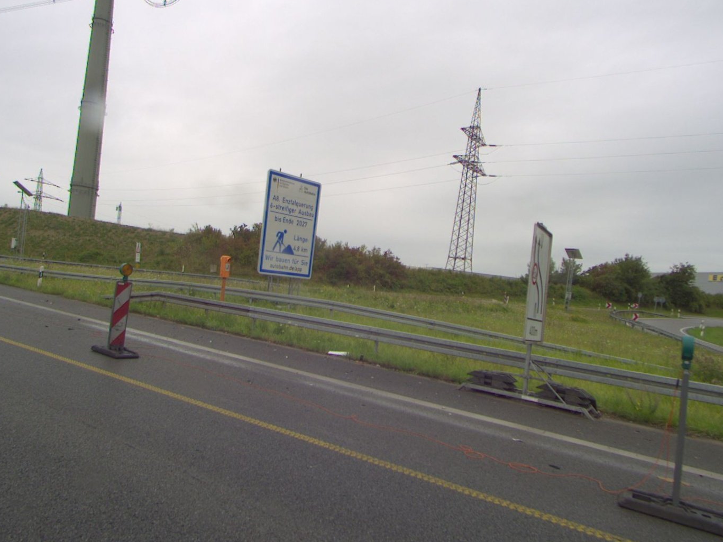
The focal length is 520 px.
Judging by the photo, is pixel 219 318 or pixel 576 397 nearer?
pixel 576 397

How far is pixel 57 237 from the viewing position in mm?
58339

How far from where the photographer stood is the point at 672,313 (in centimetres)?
7499

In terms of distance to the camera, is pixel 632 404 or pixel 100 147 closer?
pixel 632 404

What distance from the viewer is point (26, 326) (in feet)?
33.2

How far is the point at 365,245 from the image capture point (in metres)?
68.5

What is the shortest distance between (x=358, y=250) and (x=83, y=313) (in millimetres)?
54593

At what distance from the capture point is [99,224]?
61676 millimetres

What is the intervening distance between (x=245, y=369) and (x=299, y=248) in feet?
47.0

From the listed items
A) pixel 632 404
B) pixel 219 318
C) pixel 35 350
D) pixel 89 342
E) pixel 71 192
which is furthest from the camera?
pixel 71 192

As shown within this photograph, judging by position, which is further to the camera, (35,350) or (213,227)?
(213,227)

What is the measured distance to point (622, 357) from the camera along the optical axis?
15475 millimetres

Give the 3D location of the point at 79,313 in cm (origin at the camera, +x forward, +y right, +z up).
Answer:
(1379, -771, -112)

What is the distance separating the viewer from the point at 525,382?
10647 millimetres

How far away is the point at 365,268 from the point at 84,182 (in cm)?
4381

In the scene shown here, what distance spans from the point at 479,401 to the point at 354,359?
375cm

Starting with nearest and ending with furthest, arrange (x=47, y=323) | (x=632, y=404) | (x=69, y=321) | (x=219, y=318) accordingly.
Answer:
(x=632, y=404) < (x=47, y=323) < (x=69, y=321) < (x=219, y=318)

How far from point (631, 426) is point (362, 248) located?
60.7 metres

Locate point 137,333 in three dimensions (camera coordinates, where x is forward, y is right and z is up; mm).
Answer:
(11216, -4948, -1344)

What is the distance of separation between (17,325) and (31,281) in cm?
1422

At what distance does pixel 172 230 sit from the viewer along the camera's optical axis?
64.4m

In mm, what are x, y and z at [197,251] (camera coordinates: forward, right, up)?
(60233, -19315, 2164)

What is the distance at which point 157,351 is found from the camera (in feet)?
29.8
